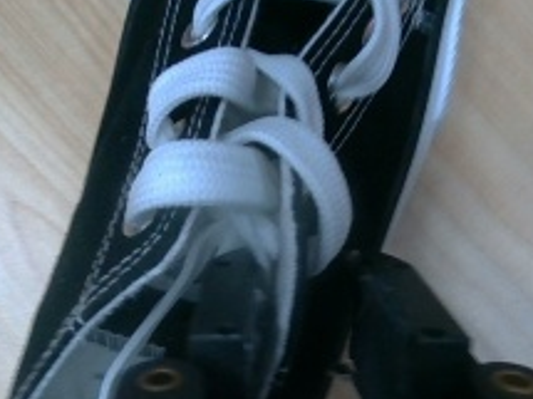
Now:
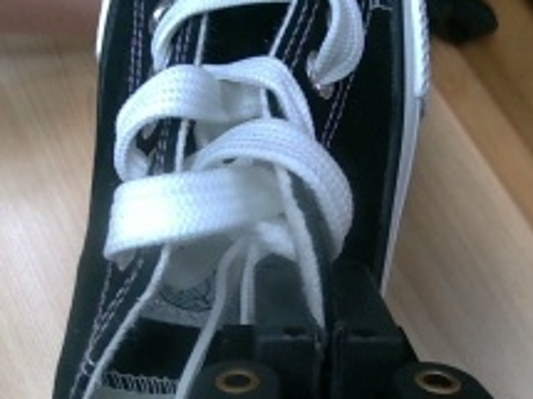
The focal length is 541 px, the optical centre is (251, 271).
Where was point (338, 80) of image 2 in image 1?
moved
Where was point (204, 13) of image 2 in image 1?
moved
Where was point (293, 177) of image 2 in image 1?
moved
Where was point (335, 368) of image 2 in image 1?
on the gripper
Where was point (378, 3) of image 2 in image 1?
moved
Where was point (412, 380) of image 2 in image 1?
on the gripper
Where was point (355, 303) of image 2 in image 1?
on the gripper
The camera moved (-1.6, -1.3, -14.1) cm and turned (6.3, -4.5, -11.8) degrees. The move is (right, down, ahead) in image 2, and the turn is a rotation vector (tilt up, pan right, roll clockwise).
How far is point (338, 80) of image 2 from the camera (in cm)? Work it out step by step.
Match in image 1: it moved, so can't triangulate
Estimated depth ≈ 13.1 cm
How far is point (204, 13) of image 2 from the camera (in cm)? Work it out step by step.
Match in image 1: it moved, so can't triangulate
Estimated depth ≈ 12.5 cm
